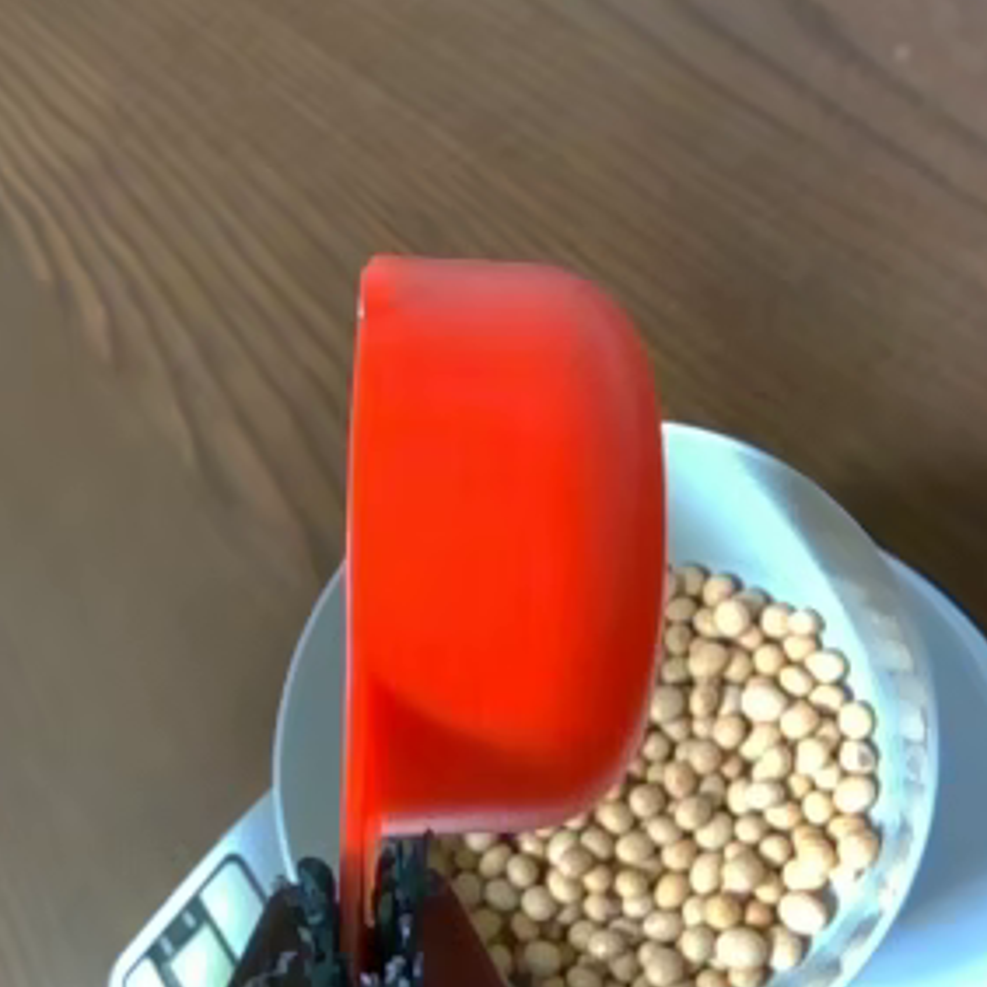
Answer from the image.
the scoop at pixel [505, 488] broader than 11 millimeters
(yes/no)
yes

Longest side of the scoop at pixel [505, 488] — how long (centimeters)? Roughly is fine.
5 centimeters

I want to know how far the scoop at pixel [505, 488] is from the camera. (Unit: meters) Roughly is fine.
0.09 meters

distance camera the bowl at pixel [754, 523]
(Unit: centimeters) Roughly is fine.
21 centimeters

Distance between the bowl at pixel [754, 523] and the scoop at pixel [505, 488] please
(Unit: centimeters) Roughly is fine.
13 centimeters

